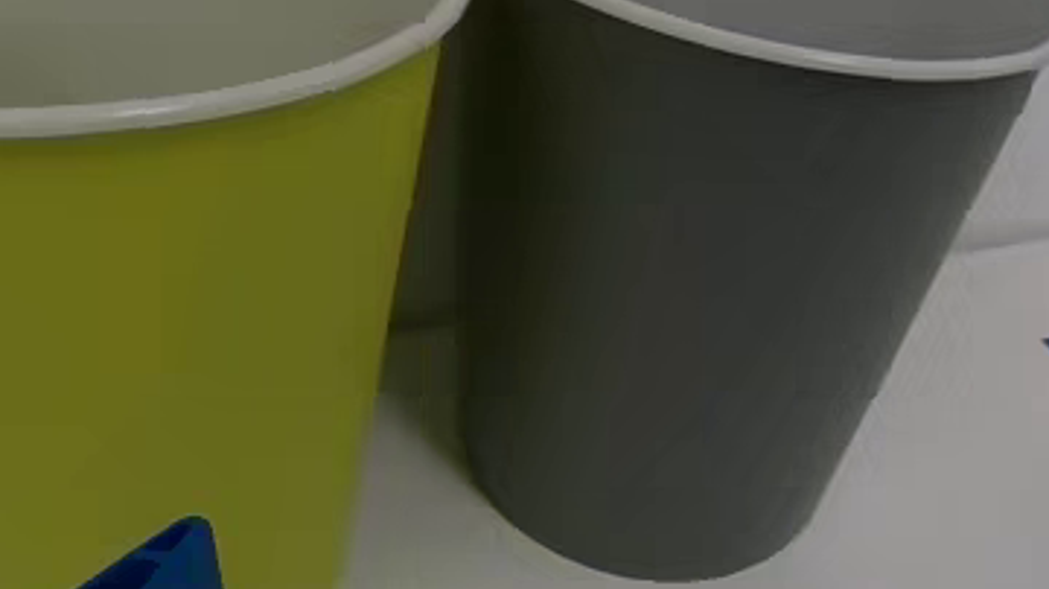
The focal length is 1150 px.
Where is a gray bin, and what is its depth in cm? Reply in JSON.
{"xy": [729, 269], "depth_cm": 34.1}
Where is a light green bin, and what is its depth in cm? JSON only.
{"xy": [161, 240], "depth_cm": 22.9}
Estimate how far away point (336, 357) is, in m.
0.29
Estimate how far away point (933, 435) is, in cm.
53.3
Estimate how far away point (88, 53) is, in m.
0.38
